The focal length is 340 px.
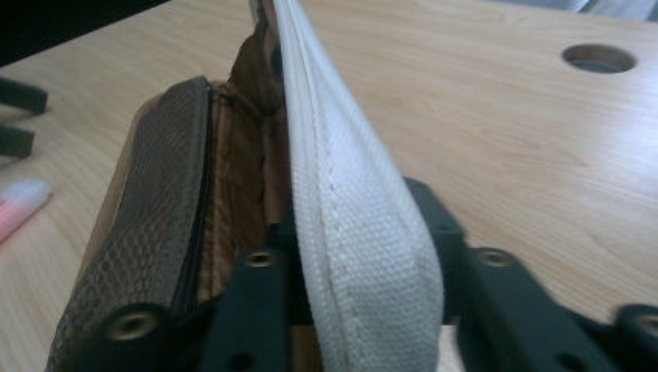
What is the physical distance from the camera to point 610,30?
0.297 metres

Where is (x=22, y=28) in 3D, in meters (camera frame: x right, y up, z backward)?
(-0.410, 0.211, -0.451)

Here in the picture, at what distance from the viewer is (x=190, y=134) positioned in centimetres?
16.1

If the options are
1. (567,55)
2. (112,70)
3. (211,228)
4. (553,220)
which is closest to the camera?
(211,228)

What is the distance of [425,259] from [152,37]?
1.553ft

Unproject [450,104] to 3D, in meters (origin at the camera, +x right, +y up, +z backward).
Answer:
(0.091, 0.060, -0.250)

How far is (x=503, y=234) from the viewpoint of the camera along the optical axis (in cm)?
17.0

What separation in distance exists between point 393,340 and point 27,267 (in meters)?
0.227

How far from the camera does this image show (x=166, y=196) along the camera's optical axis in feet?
0.445

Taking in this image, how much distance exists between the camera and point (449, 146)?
0.220 m

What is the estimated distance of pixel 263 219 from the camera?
177mm

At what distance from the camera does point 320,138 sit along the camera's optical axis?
7.7 cm

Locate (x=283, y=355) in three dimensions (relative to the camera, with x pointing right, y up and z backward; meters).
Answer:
(-0.007, -0.026, -0.050)

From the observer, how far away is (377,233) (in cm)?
7.0

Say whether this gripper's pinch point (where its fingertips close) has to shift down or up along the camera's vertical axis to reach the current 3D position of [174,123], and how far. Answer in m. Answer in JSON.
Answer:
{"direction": "up", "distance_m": 0.040}

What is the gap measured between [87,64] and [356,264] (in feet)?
1.509

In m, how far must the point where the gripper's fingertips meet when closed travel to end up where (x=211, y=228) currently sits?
0.058

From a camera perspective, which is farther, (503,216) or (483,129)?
(483,129)

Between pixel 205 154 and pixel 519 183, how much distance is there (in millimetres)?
169

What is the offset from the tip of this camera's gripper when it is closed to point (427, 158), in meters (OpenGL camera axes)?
(0.054, 0.023, -0.101)

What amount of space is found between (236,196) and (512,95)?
0.215 m

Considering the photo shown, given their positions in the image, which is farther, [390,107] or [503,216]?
[390,107]

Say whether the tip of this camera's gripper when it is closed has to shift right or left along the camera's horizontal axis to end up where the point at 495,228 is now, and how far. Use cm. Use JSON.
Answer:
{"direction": "right", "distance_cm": 7.7}

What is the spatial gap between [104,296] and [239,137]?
0.119 meters

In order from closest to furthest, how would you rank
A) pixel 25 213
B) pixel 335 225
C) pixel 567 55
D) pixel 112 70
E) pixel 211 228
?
pixel 335 225, pixel 211 228, pixel 25 213, pixel 567 55, pixel 112 70

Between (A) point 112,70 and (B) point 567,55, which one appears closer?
(B) point 567,55

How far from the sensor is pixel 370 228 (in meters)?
0.070
